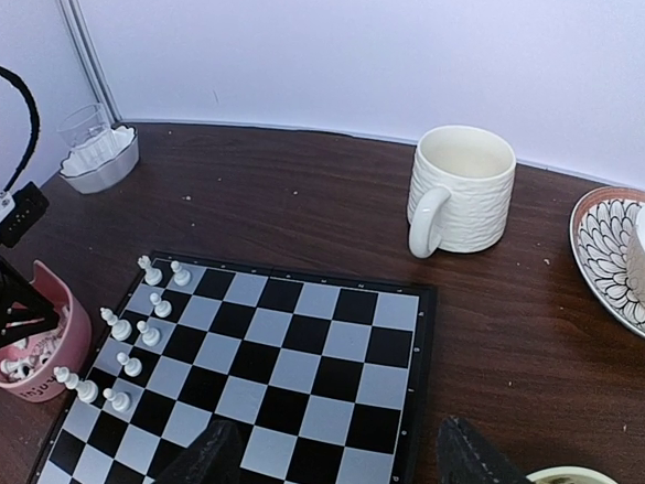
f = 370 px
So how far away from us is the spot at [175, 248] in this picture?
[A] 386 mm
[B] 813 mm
A
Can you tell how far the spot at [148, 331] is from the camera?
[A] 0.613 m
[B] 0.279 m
B
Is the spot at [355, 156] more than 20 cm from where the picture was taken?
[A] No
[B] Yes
B
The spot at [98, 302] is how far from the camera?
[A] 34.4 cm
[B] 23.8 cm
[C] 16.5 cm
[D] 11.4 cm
A
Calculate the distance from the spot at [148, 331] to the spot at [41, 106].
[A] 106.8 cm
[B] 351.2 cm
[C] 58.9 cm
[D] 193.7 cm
C
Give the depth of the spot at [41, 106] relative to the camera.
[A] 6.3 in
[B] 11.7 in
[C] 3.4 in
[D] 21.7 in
D
